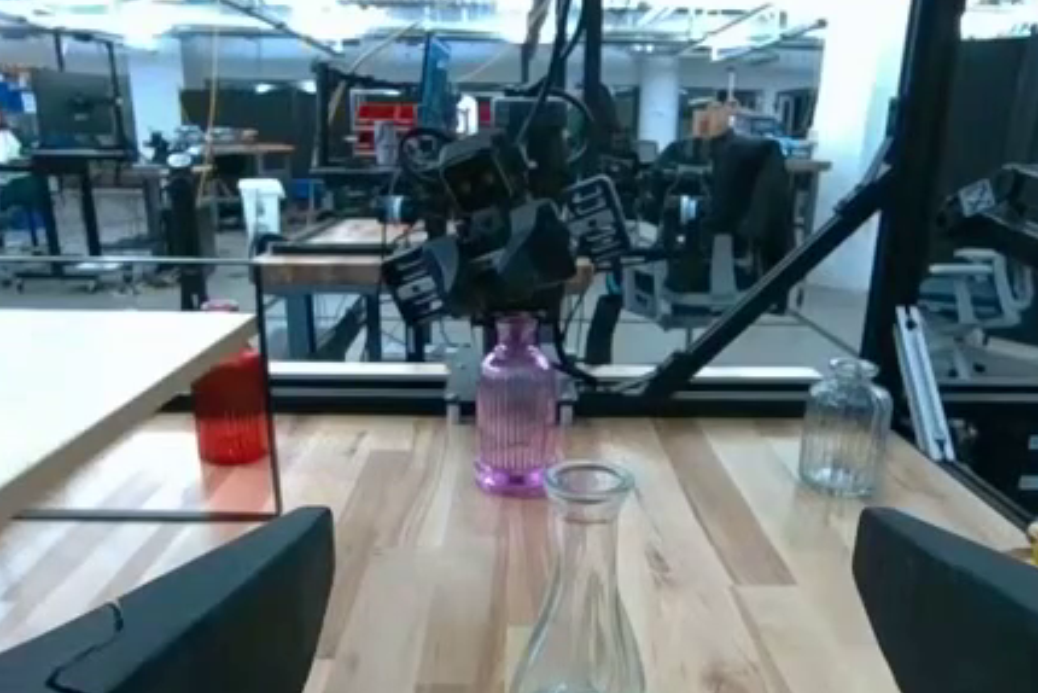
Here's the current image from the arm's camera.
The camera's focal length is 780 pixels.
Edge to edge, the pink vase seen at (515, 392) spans 2.4 inches.
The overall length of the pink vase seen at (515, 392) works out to 5.3 inches.
